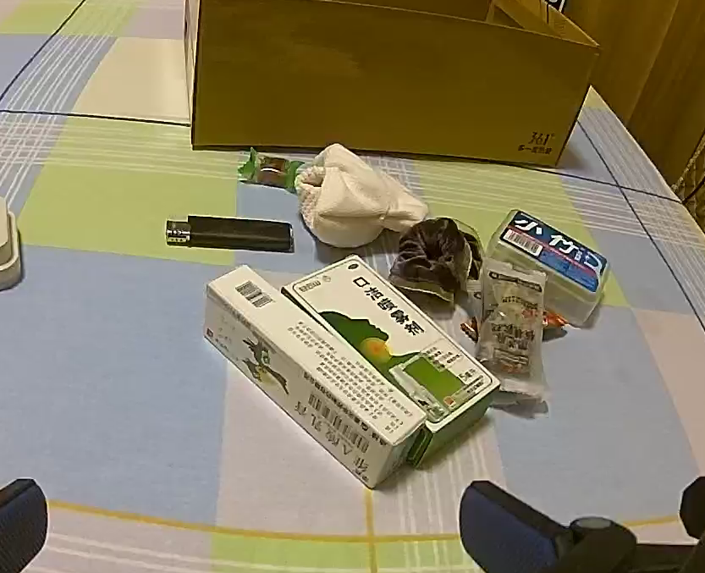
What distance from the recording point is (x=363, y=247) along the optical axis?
1.409 feet

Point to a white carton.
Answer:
[314, 376]

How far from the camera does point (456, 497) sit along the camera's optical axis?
0.988ft

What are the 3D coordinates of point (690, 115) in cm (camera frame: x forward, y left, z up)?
(109.8, -68.0, 34.3)

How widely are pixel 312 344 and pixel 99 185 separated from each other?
0.731 feet

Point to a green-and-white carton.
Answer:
[394, 346]

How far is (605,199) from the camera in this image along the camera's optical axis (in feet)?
1.860

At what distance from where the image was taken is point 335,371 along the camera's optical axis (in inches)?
11.46

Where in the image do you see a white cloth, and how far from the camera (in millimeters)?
(360, 197), 396 millimeters

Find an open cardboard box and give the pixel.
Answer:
(380, 82)

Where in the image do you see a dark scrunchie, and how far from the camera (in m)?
(435,259), 0.402 m

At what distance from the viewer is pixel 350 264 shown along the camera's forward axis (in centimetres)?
36.3

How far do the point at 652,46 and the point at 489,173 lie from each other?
2.268ft

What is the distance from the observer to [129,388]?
302mm

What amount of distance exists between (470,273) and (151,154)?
0.830ft

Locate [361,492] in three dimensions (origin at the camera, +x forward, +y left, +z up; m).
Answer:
(0.292, -0.006, -0.098)

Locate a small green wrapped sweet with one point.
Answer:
[266,168]

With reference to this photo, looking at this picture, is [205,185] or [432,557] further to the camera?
[205,185]

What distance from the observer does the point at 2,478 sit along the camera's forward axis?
24.7cm

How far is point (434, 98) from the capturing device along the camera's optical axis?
19.43 inches

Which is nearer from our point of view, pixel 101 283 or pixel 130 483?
pixel 130 483

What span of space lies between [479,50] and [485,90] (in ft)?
0.130

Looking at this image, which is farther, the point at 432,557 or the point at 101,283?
the point at 101,283
